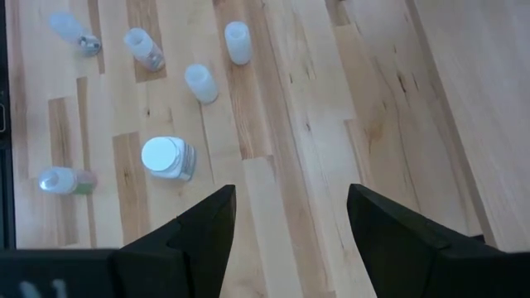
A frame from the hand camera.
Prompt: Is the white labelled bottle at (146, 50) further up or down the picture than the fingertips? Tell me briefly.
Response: In the picture, the white labelled bottle at (146, 50) appears further up.

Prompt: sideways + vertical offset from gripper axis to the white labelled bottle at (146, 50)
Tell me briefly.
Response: It's 17.3 centimetres to the left and 5.6 centimetres up.

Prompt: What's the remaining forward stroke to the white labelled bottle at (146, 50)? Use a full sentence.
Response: Depth-wise, along the approach, the white labelled bottle at (146, 50) lies in front of the fingers by 28.1 centimetres.

